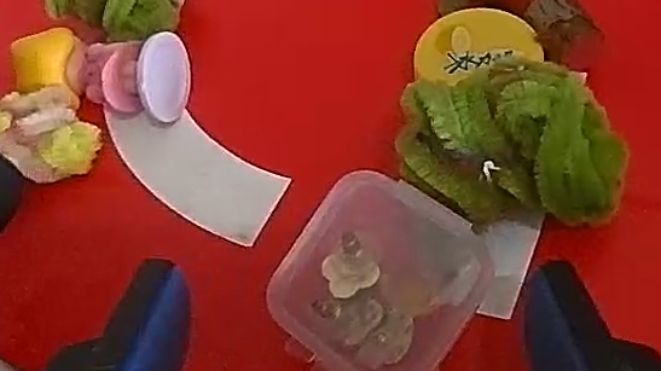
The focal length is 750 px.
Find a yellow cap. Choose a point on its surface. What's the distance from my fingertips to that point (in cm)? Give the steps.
Where the fingertips would meet: pixel (357, 298), depth ≈ 12.9 cm
Yellow cap: pixel (467, 39), depth ≈ 16.4 cm
Ahead = object depth - fingertip depth = 16.4 - 12.9 = 3.5 cm
Right of the fingertips ≈ 2.4 cm
Down from the fingertips ≈ -4.8 cm
Total distance = √(ahead² + right² + down²) = √(3.5² + 2.4² + (-4.8)²) = 6.4 cm
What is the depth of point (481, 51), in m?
0.161
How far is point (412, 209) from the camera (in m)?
0.131
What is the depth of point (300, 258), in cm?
13.6
